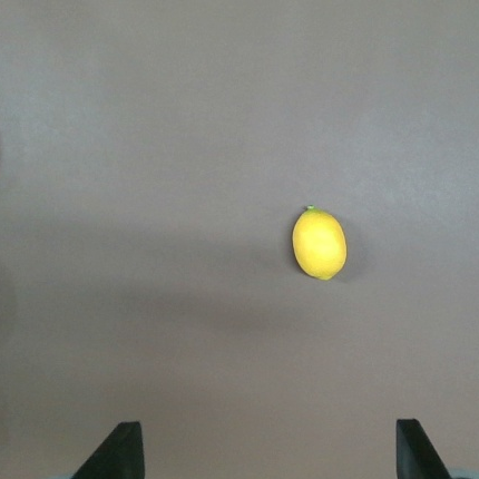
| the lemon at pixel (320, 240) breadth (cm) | 6.2 |
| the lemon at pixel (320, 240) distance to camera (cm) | 50.5 |
